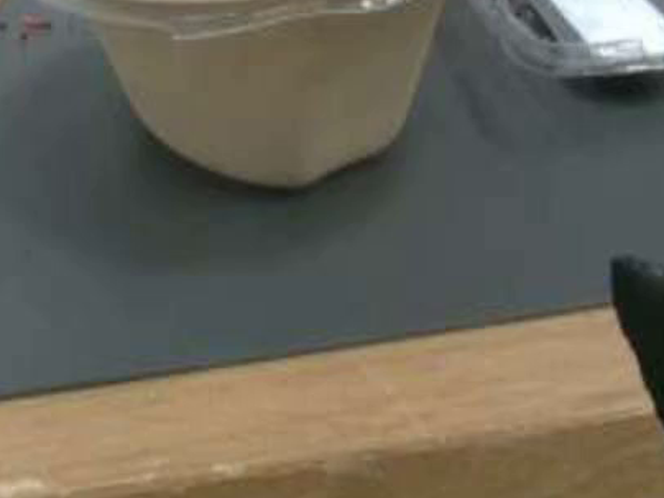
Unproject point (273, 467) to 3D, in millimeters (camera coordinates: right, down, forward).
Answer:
(-14, 37, 181)

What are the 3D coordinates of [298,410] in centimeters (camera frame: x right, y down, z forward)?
(-0.9, 2.9, 19.4)

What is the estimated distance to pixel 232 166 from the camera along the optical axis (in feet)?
0.871

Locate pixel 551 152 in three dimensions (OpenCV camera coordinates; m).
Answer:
(0.071, -0.024, 0.279)

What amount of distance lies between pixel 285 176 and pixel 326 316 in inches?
2.20

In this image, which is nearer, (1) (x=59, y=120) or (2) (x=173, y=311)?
(2) (x=173, y=311)

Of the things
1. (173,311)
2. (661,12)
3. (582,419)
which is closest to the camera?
(582,419)

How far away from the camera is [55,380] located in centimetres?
20.7

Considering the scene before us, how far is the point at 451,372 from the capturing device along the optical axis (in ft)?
0.658

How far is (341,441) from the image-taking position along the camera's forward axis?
0.186 metres

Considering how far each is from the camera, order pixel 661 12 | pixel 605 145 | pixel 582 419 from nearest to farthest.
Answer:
pixel 582 419 < pixel 605 145 < pixel 661 12

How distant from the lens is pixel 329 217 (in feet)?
0.853

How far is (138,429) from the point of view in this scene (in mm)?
192

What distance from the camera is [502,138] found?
0.288m

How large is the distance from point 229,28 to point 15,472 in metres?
0.097

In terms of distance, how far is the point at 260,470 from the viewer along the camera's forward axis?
0.181m

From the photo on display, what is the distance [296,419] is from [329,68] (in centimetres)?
8.2

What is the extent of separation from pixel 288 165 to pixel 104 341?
0.249ft

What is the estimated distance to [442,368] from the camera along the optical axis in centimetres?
20.2

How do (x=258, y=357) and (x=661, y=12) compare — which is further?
(x=661, y=12)

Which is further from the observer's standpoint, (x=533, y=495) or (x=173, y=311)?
(x=173, y=311)

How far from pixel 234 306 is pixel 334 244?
0.038m

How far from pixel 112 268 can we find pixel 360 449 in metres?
0.102
